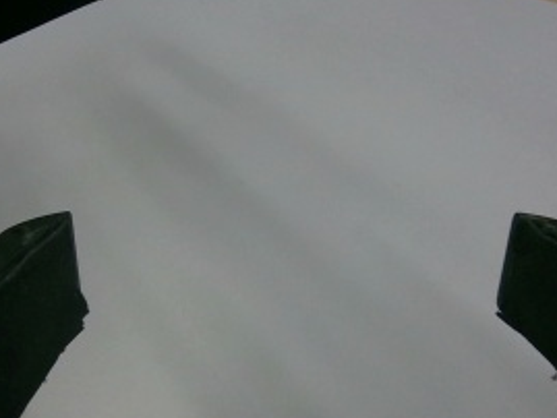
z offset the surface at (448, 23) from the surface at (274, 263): 132 millimetres
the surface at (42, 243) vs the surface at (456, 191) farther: The surface at (456, 191)
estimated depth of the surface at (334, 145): 288 millimetres
